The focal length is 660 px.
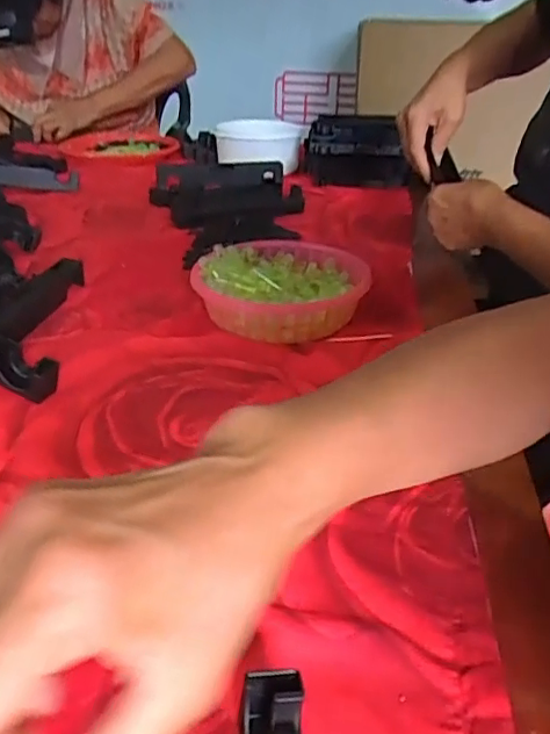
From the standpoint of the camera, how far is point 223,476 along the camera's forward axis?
0.224 meters

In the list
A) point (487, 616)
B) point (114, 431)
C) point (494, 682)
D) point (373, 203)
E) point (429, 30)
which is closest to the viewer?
point (494, 682)

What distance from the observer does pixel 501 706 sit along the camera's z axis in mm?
293

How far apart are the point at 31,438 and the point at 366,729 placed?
11.63 inches

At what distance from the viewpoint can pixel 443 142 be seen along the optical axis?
83.1 cm

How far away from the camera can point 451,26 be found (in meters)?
2.291

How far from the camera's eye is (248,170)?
39.21 inches

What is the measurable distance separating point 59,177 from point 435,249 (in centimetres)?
58.6

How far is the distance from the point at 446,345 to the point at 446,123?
598 millimetres

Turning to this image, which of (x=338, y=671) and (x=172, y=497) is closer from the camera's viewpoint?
(x=172, y=497)

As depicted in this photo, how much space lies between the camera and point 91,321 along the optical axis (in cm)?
62.7

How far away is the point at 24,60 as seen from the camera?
1313 millimetres

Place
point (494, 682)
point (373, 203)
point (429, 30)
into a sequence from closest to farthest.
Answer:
1. point (494, 682)
2. point (373, 203)
3. point (429, 30)

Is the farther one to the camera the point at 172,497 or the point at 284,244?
the point at 284,244

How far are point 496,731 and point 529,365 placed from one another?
0.532ft

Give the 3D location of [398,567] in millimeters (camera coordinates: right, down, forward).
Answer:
(70, 113, 369)

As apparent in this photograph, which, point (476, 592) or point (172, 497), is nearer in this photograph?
point (172, 497)

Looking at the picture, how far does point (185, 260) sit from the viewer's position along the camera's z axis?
2.538ft

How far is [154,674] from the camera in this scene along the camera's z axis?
0.193m

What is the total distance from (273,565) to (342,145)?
3.172ft

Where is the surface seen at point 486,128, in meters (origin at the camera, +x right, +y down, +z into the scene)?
(0.322, -0.363, 0.998)

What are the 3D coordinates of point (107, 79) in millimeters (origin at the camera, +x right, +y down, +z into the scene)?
(-333, -570, 1311)

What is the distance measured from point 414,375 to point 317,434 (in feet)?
0.192
